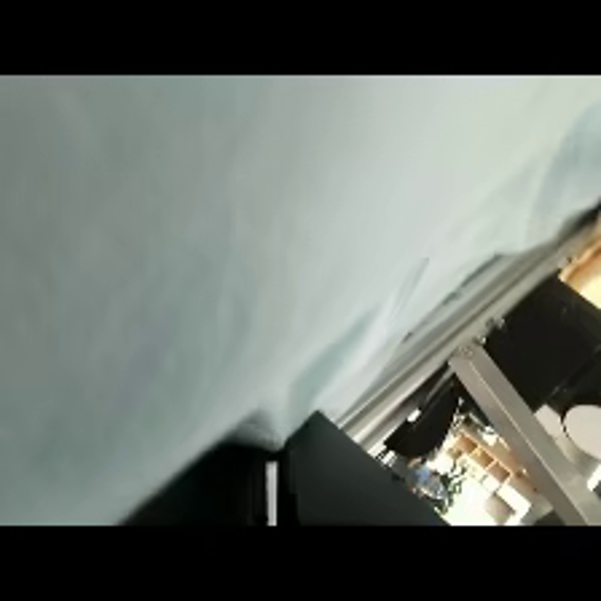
What distance separates pixel x=495, y=387 from the camera?
0.495 metres
Is it pixel x=578, y=237 or pixel x=529, y=419 that's farther from the camera?
Pixel x=578, y=237
Is pixel x=575, y=331 more distant from the camera than 1.1 metres?
No
What distance separates pixel x=554, y=315 from the camera?
0.517 metres
Does the gap between the lens and pixel x=489, y=360 exceed 0.76 metres?
No
